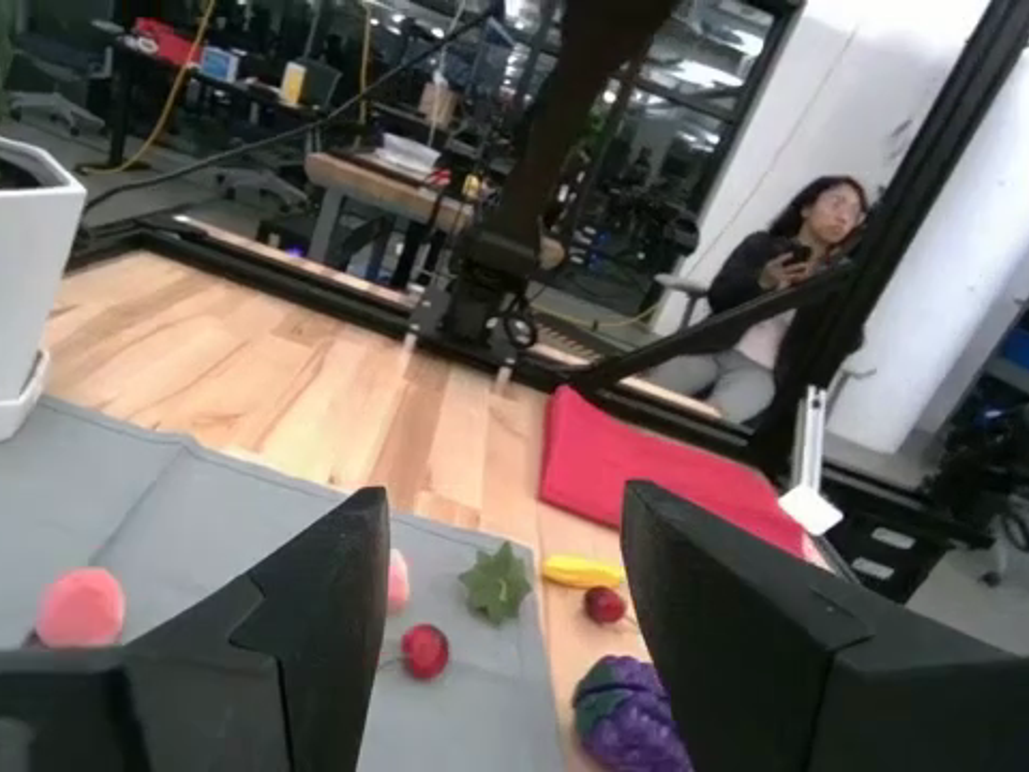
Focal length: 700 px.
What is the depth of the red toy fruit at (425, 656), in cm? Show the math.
Physical size ≈ 2.4 cm
Edge pixels: (425, 625), (425, 678)
Size in pixels = 678 - 625 = 53 px
Distance from the camera = focal length * physical size / size in pixels = 700 * 2.4 / 53 = 31.7 cm
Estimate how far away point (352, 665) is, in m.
0.08
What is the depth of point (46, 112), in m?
4.60
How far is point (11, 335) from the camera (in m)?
0.36
